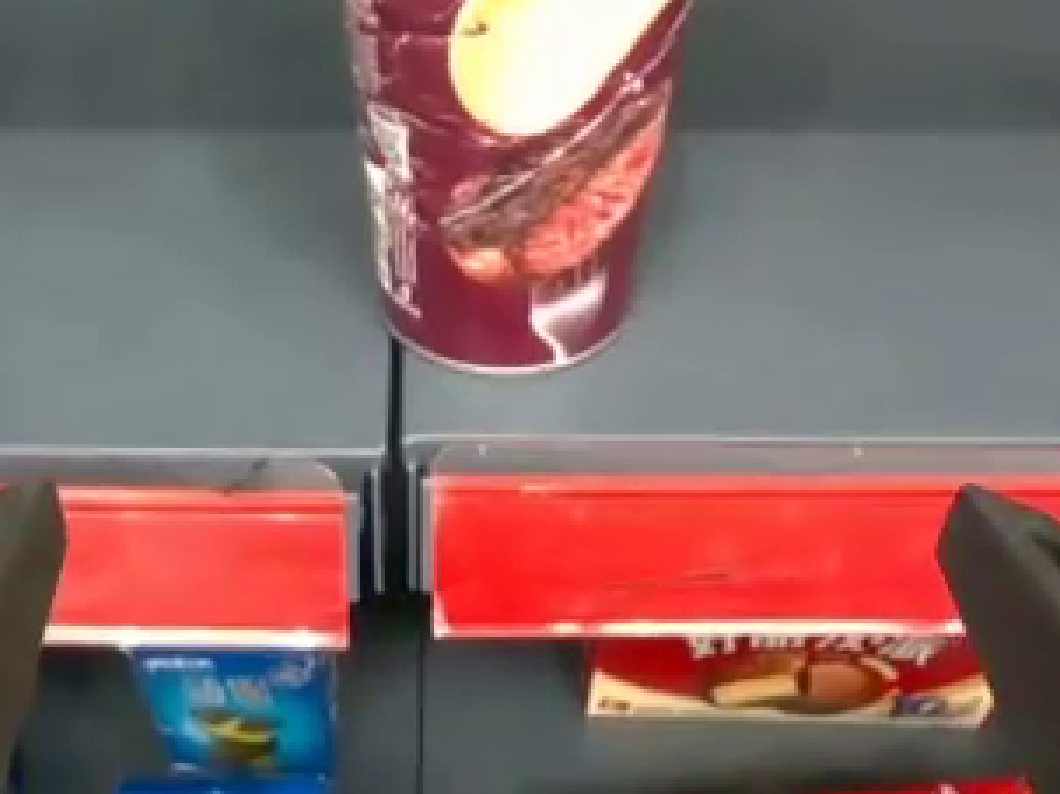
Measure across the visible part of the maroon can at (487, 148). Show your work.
Real size: about 6.4 cm
Edge pixels: (365, 148), (659, 148)
Size in the image = 659 - 365 = 294 px
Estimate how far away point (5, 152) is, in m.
0.353
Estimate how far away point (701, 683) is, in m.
0.660
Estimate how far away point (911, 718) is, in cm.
67.3
